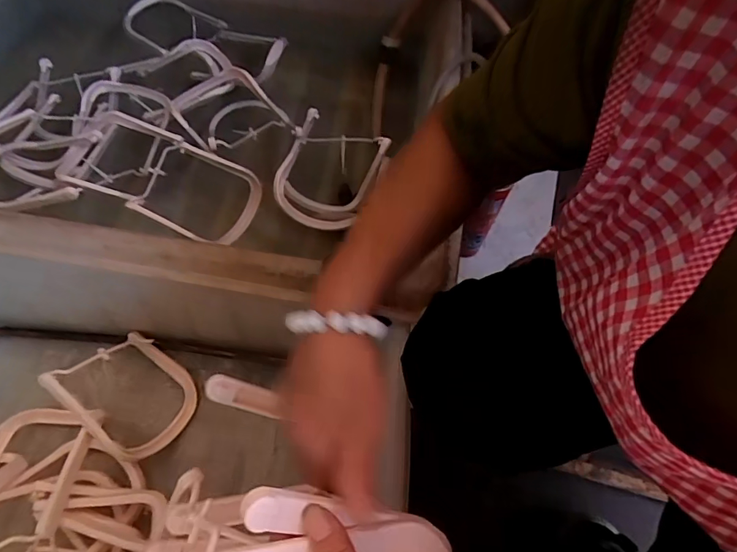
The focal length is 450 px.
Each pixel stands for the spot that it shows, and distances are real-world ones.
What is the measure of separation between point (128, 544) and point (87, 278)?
1.181 ft

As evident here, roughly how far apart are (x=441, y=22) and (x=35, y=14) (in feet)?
3.305

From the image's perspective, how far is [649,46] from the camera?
18.2 cm

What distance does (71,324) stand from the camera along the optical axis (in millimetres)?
767

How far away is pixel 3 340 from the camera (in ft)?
2.477

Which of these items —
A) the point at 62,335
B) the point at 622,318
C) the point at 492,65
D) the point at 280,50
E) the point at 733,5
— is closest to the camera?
the point at 733,5

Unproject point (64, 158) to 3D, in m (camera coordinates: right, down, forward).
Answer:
(-0.577, -0.222, 0.805)

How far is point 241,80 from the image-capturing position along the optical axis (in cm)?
92.4

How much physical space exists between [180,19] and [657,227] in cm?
119.8

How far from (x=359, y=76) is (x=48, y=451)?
101.3 centimetres

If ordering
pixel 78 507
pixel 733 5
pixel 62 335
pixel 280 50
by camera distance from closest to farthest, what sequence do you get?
pixel 733 5
pixel 78 507
pixel 62 335
pixel 280 50

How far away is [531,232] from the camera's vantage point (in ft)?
3.319

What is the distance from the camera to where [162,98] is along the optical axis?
0.894 m

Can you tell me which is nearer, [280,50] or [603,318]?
[603,318]

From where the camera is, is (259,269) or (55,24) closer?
(259,269)

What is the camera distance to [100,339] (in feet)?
2.544

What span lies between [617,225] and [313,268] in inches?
15.54

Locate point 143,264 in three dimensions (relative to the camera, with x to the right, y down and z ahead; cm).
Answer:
(-30.9, -1.5, 58.9)

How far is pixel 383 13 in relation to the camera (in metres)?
1.134

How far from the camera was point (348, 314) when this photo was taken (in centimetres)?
28.6

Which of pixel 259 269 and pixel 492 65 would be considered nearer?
pixel 492 65

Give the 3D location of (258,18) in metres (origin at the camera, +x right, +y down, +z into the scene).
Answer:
(-0.300, -0.699, 1.193)

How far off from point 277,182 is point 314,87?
0.425 meters
